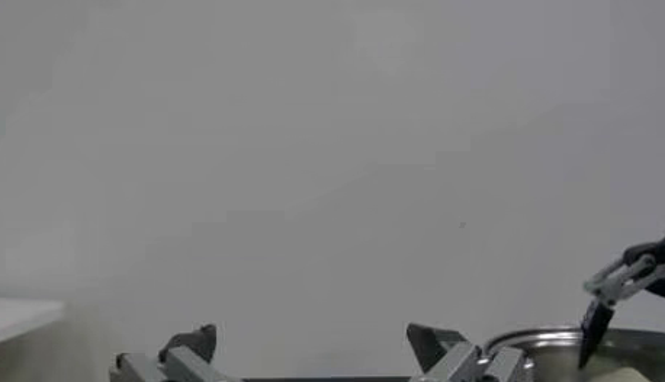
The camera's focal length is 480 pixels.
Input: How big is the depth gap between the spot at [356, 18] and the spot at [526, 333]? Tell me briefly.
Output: The spot at [356, 18] is farther from the camera than the spot at [526, 333] by 16.5cm.
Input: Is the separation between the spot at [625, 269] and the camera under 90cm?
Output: yes
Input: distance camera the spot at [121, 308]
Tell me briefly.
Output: Measured from the camera, the spot at [121, 308] is 62.0cm away.
